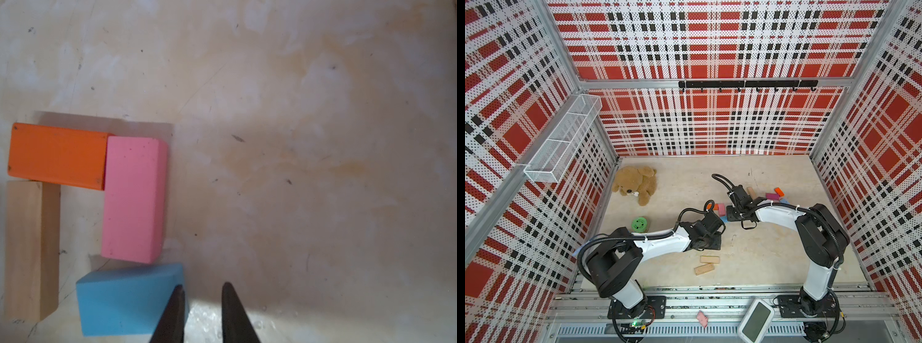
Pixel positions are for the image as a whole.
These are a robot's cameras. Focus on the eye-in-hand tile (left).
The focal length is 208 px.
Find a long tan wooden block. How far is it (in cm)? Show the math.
Position in the image: (30, 250)
Edge pixels: (30, 322), (33, 181)
Span in the image = sqrt((33 - 30)^2 + (322 - 181)^2) = 141 px
True span ≈ 7.6 cm
Depth = focal length * true span / span in the image = 208 * 7.6 / 141 = 11.2 cm
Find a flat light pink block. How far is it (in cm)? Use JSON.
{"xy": [133, 200], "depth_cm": 10.8}
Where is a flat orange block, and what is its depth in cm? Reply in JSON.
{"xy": [57, 156], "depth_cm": 11.5}
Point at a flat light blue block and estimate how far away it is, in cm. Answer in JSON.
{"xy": [122, 304], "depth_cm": 11.0}
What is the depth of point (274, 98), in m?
0.112
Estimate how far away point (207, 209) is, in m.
0.117
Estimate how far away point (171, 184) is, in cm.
12.0
